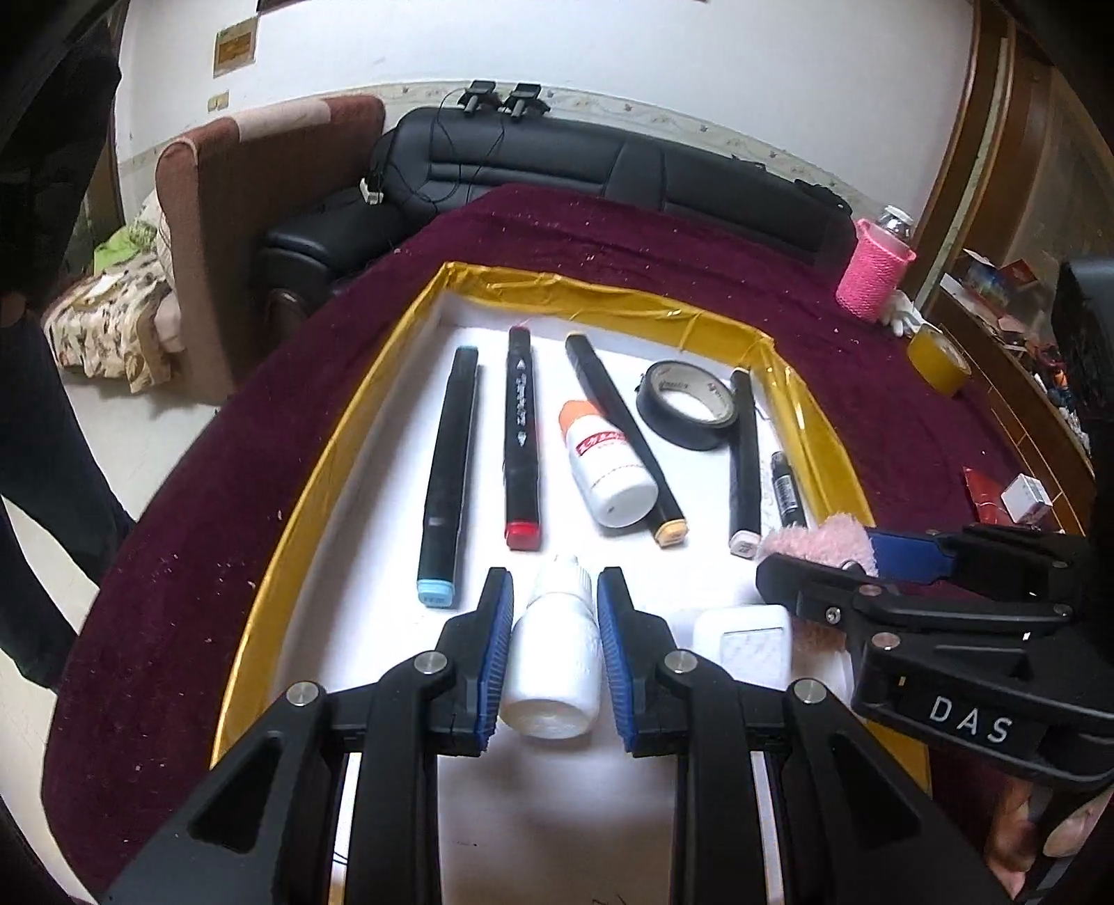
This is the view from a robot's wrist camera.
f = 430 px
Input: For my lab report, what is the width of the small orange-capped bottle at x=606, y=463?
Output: 2.7 cm or so.
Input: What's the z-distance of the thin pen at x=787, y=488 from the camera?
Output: That's 20.2 cm.
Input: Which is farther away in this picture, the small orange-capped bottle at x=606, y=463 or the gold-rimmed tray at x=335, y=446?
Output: Probably the small orange-capped bottle.
